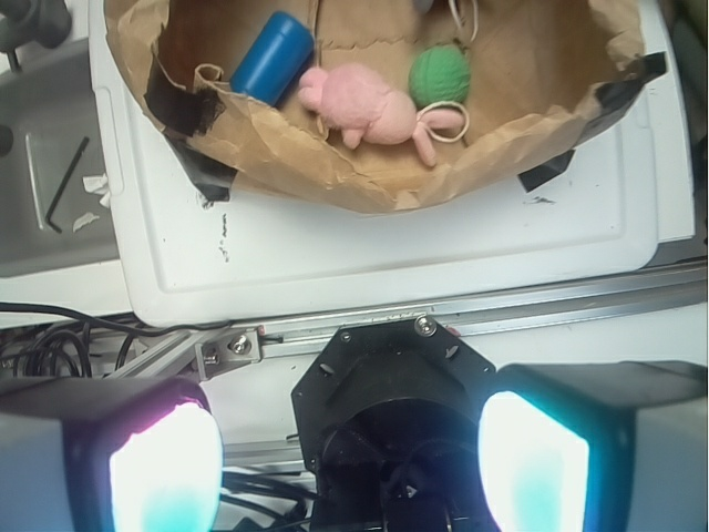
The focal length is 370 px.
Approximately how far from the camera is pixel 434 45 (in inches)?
10.48

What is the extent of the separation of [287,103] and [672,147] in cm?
31.2

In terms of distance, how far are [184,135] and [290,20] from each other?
0.131m

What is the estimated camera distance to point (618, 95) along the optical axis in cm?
13.9

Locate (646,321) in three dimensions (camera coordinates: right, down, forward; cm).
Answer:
(26.3, 4.3, 29.0)

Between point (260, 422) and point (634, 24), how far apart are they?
1.290ft

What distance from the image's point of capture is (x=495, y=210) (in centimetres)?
28.2

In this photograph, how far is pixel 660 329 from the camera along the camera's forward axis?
0.952ft

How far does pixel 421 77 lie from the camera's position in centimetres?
24.4

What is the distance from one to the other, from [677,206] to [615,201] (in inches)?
2.30

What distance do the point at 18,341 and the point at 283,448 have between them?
0.303m

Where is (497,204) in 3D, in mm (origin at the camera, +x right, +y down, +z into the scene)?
(126, -52, 281)

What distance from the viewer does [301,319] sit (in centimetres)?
31.1

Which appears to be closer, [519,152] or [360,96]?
[519,152]

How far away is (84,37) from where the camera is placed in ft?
1.019

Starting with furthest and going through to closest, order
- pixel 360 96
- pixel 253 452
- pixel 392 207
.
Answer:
pixel 253 452
pixel 360 96
pixel 392 207

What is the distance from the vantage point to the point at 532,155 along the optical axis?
0.158 m

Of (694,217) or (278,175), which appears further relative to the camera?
(694,217)

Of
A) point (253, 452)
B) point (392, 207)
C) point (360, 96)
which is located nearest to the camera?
point (392, 207)

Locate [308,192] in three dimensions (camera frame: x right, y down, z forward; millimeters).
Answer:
(-13, -37, 172)

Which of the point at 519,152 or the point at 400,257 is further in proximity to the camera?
the point at 400,257

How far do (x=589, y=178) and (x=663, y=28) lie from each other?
6.01 inches

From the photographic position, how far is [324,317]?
0.309 metres
